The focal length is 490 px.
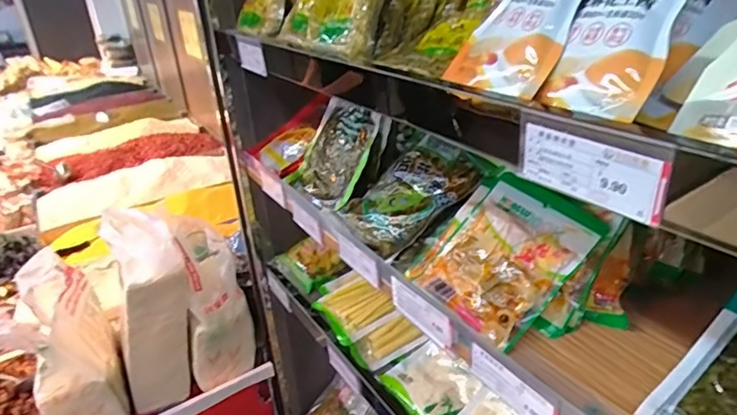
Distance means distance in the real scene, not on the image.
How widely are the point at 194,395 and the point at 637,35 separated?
3.755ft

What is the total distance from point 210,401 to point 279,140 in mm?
633

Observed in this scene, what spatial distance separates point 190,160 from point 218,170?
0.130m

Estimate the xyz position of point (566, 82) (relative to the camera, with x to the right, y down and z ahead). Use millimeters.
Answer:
(135, -85, 337)

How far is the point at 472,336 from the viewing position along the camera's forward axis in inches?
18.28

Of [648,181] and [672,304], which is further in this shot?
[672,304]

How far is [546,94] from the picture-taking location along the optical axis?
13.63 inches

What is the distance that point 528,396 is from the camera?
0.412 m

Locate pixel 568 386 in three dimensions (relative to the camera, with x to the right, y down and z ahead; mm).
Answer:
(179, 160, 439)

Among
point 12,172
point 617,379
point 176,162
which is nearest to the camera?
point 617,379

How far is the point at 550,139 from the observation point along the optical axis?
1.035 ft

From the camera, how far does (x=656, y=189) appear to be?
0.266m

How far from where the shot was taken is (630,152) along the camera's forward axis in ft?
0.888

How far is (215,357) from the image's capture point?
1.119 meters

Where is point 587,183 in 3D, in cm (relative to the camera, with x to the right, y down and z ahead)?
(13.4, -1.4, 30.1)

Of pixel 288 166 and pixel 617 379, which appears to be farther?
pixel 288 166

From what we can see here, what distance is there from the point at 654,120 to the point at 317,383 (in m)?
1.128

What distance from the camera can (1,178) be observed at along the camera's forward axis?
7.640 feet

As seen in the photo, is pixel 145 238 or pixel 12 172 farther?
pixel 12 172

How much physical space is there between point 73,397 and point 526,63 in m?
1.058

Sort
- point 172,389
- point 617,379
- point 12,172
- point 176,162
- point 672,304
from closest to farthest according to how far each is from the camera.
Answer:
point 617,379 → point 672,304 → point 172,389 → point 176,162 → point 12,172

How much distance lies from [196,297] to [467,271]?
709 millimetres

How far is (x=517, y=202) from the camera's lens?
54.0 centimetres
